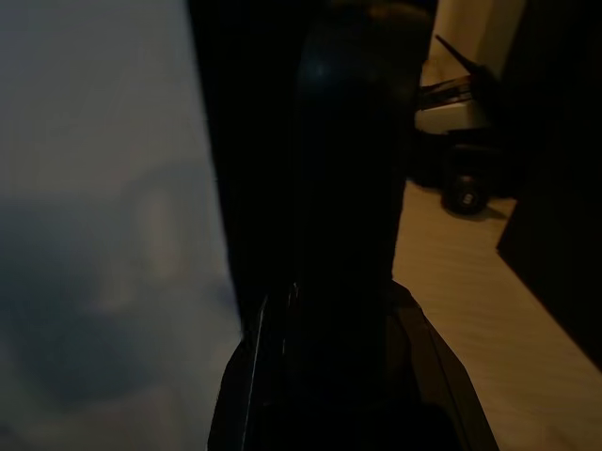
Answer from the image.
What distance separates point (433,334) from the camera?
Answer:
Point (433,334) sits about 0.078 m away.
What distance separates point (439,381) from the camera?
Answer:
Point (439,381) sits about 0.069 m away.
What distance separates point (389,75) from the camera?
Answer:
Point (389,75) sits about 0.052 m away.
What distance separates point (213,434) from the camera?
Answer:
Point (213,434) sits about 0.065 m away.
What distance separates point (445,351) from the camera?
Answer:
Point (445,351) sits about 0.075 m away.
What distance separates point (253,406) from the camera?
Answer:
Point (253,406) sits about 0.066 m away.
